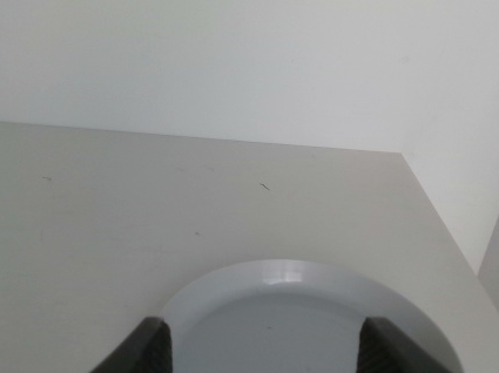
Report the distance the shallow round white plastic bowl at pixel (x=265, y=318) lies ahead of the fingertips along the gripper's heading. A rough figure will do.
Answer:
Approximately 21 cm
